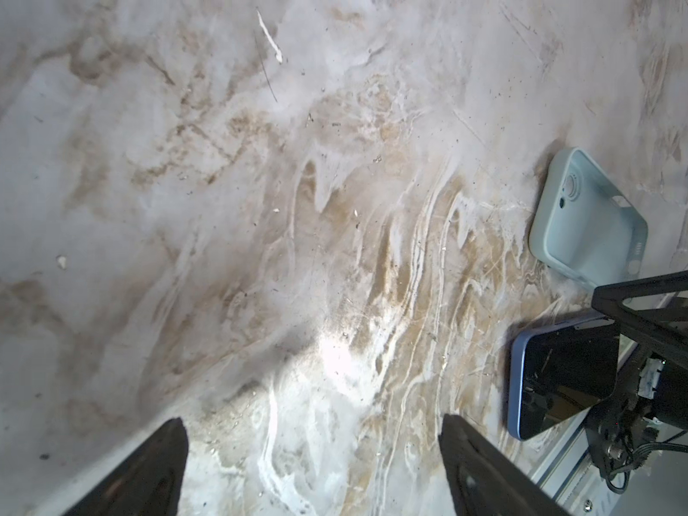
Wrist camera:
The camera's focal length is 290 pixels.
From the camera's viewpoint, the closer of the marble tabletop at 132,224 and the surface at 379,193 is the marble tabletop at 132,224.
The surface at 594,17 is more remote from the camera than the surface at 336,346 by 99 millimeters.
The surface at 234,483 is at a depth of 118 millimeters.
Along the camera's viewing axis, the surface at 18,328 is 82 millimeters out.
The direct distance between the marble tabletop at 132,224 and the surface at 222,127 works out to 48 millimeters.
